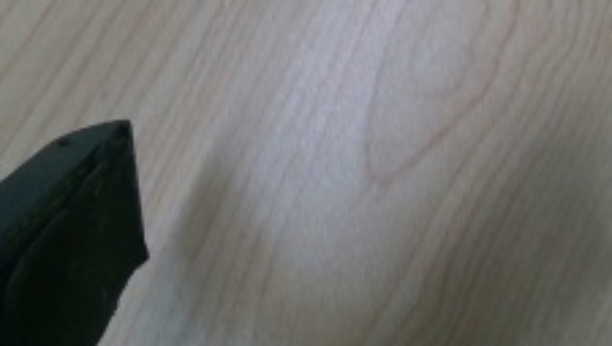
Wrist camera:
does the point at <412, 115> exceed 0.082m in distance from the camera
Yep.
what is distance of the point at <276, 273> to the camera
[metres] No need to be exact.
0.12m.
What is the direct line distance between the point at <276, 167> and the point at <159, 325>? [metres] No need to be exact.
0.04m.
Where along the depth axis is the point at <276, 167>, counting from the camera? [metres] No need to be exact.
0.12m.
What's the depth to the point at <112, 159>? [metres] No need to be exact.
0.09m.
